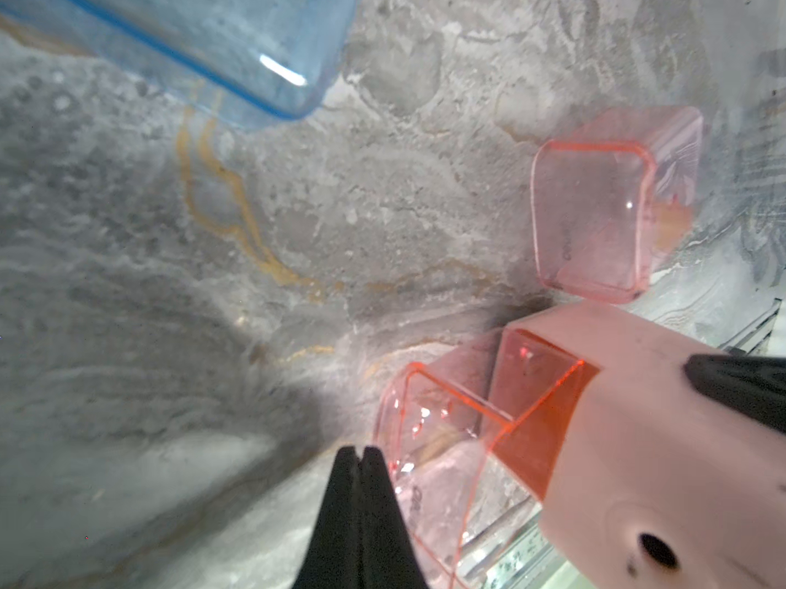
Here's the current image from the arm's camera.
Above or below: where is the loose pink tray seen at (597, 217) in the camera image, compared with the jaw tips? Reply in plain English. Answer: In the camera image, the loose pink tray seen at (597, 217) is above the jaw tips.
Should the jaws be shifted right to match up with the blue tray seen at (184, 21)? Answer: No
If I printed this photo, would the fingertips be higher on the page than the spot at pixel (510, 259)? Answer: No.
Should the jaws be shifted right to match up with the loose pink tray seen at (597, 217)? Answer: Yes
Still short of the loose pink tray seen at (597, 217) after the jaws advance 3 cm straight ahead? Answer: Yes
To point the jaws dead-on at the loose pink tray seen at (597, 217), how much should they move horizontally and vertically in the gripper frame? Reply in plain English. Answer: Move 7.8 cm right and 4.5 cm up.
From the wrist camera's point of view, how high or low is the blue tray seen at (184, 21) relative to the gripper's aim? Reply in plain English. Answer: It's 9.4 cm up.
